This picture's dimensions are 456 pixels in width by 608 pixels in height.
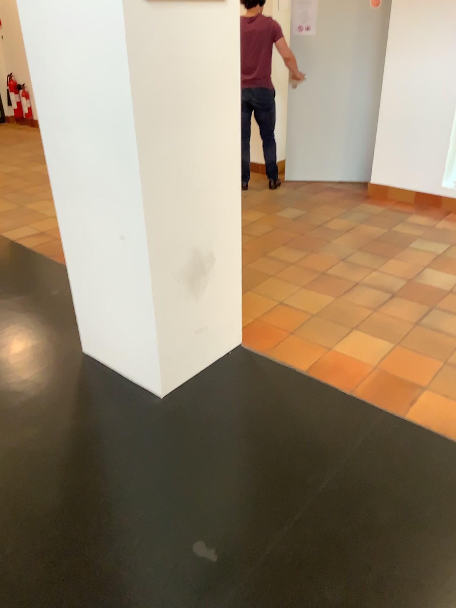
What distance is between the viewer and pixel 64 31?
1.80 meters

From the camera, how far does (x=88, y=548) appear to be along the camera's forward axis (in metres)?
1.67

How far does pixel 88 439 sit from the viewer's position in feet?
6.90

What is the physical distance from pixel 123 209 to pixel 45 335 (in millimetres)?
1149

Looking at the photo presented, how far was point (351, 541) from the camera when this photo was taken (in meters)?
1.67

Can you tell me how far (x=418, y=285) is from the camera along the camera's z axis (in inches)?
127

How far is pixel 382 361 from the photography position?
2541 mm

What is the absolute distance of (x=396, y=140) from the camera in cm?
452

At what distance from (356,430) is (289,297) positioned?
1.15 m

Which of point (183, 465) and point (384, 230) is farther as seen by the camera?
point (384, 230)

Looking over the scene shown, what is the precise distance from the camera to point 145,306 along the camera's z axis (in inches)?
85.1

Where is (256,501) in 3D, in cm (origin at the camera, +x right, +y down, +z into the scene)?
(11, 74, 182)

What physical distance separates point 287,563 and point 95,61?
180cm

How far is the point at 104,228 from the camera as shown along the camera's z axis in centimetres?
212

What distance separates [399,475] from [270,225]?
2.61 meters

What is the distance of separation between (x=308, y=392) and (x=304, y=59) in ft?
12.5

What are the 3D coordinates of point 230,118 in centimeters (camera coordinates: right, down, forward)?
(1, -75, 212)

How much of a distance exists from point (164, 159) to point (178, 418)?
3.60 ft

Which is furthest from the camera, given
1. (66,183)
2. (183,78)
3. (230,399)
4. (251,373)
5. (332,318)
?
(332,318)

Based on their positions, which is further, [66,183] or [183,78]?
[66,183]

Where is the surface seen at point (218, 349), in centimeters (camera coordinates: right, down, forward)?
(-4, 27, 259)

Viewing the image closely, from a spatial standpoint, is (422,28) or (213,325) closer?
(213,325)

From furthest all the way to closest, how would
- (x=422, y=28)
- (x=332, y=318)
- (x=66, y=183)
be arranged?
(x=422, y=28)
(x=332, y=318)
(x=66, y=183)
